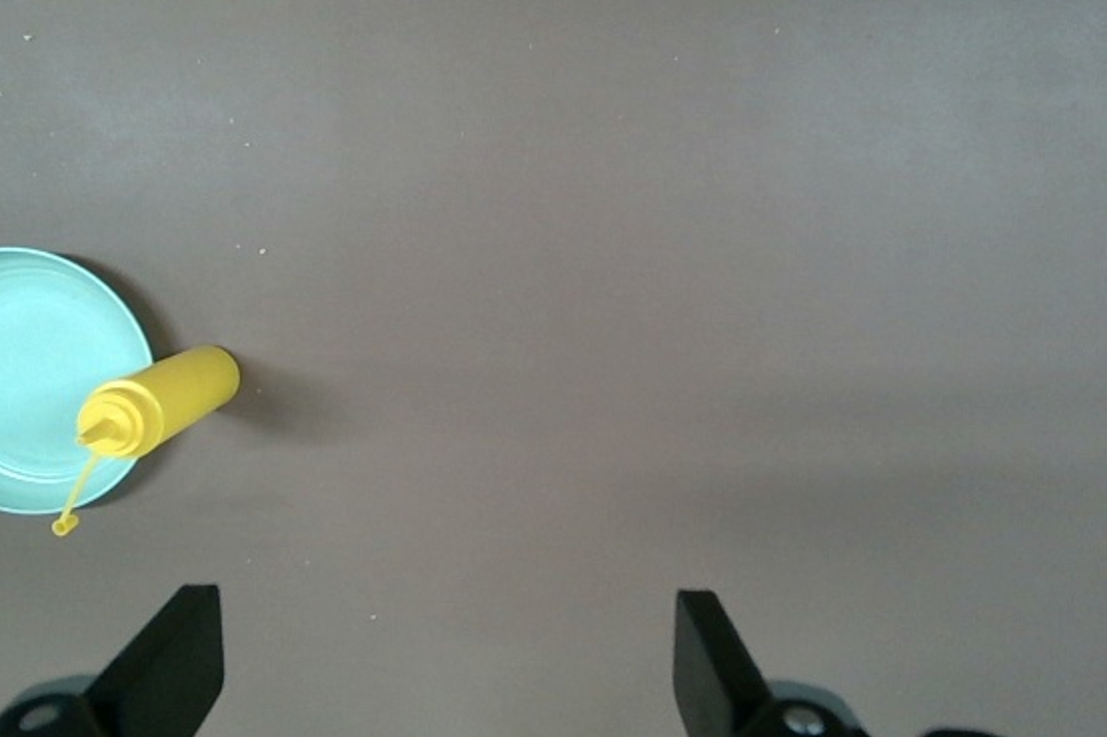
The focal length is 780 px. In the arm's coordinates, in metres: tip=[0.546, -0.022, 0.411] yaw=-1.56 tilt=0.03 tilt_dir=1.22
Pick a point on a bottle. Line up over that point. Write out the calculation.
Bottle: pixel (144, 408)
Going straight down, the gripper lands at: (500, 348)
Gap right in the image ≈ -0.200 m
Gap up in the image ≈ -0.014 m
Image right, in the arm's axes = (cos(yaw), sin(yaw)) = (cos(-1.56), sin(-1.56)) = (0.011, -1.000)
Image up, in the arm's axes = (-sin(yaw), cos(yaw)) = (1.000, 0.011)
Move = gap right × image right + gap up × image up = -0.200 × (0.011, -1.000) + (-0.014) × (1.000, 0.011) = (-0.016, 0.200) m
Target = tip + move = (0.546, -0.022) + (-0.016, 0.200) = (0.530, 0.178) m
Length of the move = √((-0.016)² + 0.200²) = 0.201 m
Lined up before moving (within 0.02 m)? 0.201 ≥ 0.02, so no
